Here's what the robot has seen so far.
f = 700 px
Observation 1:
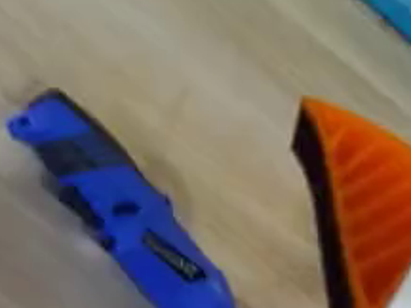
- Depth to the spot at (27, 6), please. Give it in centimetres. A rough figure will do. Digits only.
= 46
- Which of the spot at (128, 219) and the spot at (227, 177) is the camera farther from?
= spot at (227, 177)
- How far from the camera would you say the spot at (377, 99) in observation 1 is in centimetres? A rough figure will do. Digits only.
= 59
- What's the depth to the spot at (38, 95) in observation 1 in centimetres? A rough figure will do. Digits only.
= 44
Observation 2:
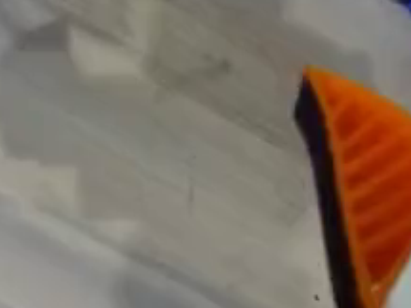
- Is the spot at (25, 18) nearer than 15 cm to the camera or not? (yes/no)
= No
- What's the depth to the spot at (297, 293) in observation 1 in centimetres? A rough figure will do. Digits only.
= 55
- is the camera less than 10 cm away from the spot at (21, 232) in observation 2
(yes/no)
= No
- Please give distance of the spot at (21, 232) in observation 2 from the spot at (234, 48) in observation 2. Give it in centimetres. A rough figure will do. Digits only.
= 14
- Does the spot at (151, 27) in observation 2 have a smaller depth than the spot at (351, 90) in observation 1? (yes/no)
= Yes
